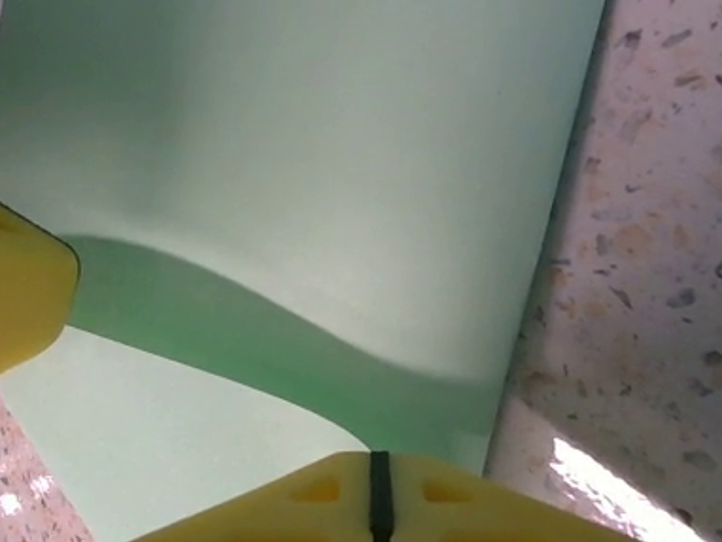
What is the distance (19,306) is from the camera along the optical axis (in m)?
0.10

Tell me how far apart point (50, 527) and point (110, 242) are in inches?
4.29

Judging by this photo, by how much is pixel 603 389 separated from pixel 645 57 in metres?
0.04

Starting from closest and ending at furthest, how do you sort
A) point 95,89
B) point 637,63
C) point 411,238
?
point 637,63, point 411,238, point 95,89

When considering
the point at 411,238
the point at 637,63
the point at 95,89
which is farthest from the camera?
the point at 95,89

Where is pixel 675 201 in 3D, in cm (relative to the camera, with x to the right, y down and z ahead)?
(3.8, -0.8, 8.8)

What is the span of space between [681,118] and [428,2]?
0.126 ft

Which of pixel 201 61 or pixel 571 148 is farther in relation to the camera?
pixel 201 61

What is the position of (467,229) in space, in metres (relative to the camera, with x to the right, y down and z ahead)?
(0.015, -0.006, 0.104)

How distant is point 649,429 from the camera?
96 mm

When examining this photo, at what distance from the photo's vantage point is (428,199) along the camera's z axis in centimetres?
10.6

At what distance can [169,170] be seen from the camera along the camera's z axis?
0.13 meters

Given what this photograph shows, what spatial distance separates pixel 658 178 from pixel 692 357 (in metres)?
0.02

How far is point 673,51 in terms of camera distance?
85mm

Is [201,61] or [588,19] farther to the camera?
[201,61]

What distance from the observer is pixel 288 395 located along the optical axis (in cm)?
12.6

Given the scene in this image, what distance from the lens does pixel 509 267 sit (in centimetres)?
10.2

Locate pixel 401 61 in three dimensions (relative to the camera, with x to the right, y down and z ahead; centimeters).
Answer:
(0.6, -3.0, 10.5)

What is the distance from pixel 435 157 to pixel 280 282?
3.4 cm

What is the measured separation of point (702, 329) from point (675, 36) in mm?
35

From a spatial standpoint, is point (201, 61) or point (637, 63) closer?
point (637, 63)

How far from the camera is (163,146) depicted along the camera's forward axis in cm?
12.7

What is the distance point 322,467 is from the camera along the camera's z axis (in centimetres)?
8.6
